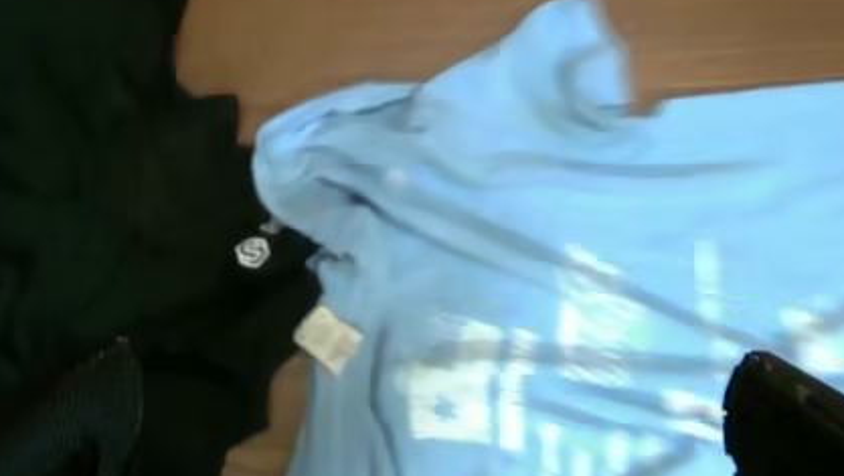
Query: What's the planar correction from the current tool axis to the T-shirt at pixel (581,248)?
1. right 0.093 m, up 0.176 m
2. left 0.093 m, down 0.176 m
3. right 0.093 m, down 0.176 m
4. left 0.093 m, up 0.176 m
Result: 3
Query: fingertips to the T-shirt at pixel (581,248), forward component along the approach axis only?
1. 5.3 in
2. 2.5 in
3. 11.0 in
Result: 3
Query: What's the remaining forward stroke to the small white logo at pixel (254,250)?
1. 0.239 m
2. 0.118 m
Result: 1
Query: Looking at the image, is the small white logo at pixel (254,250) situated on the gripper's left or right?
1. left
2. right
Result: 1
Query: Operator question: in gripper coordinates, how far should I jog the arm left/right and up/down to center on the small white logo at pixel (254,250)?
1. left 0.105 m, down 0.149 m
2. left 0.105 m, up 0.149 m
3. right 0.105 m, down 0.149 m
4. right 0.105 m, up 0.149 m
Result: 1
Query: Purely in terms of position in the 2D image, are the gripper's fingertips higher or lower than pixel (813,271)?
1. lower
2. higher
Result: 1
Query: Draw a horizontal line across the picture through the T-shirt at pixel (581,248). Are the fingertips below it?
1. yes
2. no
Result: 1
